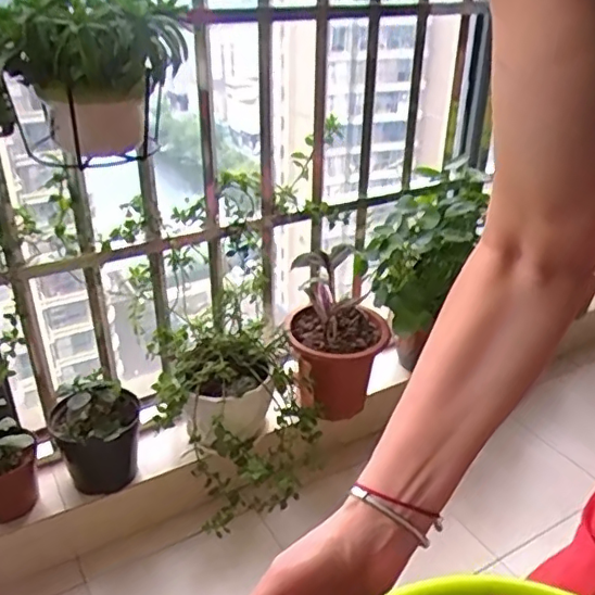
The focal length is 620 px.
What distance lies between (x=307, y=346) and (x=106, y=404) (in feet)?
1.164

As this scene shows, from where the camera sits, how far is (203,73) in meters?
0.937

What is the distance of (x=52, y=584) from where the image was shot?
37.51 inches

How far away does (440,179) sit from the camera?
123.1cm

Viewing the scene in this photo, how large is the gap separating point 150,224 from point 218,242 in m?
0.126

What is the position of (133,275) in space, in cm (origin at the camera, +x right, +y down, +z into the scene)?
(-27.2, -3.7, 102.0)

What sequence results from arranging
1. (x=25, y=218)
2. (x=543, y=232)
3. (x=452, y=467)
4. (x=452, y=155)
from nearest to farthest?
(x=543, y=232), (x=452, y=467), (x=25, y=218), (x=452, y=155)

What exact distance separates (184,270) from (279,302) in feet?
0.648

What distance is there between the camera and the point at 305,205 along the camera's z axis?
1.119 meters

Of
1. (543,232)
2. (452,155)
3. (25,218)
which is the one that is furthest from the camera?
(452,155)

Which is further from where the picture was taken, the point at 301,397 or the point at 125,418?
the point at 301,397

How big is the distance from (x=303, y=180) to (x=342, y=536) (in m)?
0.791

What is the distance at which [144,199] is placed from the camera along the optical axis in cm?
97.4

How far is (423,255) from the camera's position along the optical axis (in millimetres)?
1113

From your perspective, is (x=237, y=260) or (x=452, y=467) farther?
(x=237, y=260)

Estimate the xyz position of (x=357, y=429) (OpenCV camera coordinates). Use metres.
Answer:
(0.123, 0.269, 1.255)

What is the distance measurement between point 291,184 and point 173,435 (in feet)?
1.708

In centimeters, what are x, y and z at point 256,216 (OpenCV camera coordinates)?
(-7.2, -14.3, 108.8)

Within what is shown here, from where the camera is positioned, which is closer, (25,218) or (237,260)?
(25,218)

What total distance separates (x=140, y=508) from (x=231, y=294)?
1.309 feet

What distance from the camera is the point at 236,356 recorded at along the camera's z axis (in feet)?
3.488

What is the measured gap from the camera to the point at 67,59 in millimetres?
640

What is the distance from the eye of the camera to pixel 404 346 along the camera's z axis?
4.236 feet
